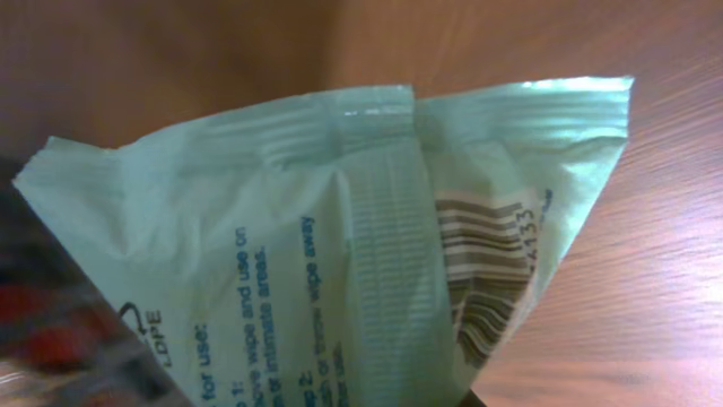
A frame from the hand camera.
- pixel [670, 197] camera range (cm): 13.1
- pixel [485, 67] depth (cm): 13.6
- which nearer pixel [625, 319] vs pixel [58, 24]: pixel [625, 319]
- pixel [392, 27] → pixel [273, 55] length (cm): 5.4
